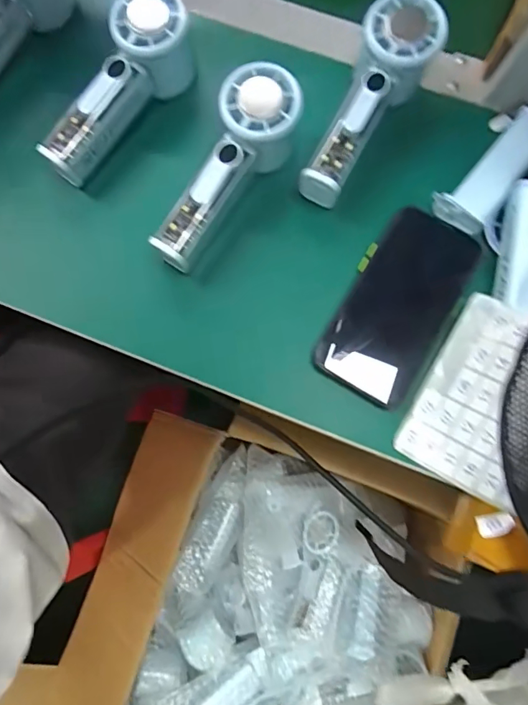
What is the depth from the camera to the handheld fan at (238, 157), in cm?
34.5
